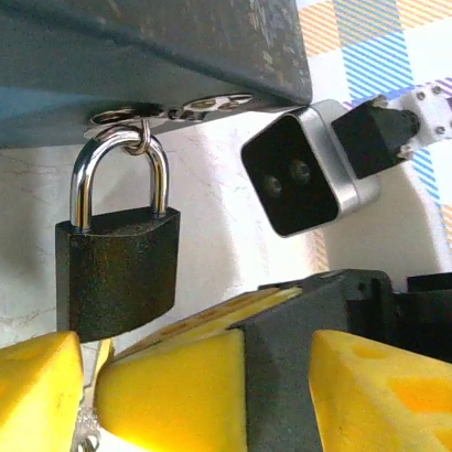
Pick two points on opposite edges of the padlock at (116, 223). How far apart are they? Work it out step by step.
Actual size ≈ 5.0 cm
Opposite edges: (115, 127), (119, 333)
Apparent size = sqrt((119 - 115)^2 + (333 - 127)^2) = 206 px
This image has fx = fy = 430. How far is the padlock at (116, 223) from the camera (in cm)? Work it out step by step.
Distance = focal length * actual size / apparent size = 430 * 5.0 / 206 = 10.4 cm
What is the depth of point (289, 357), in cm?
10.5
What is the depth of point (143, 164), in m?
0.190
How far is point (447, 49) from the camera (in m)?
0.607
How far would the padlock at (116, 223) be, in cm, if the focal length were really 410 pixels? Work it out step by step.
Distance = focal length * actual size / apparent size = 410 * 5.0 / 206 = 10.0 cm
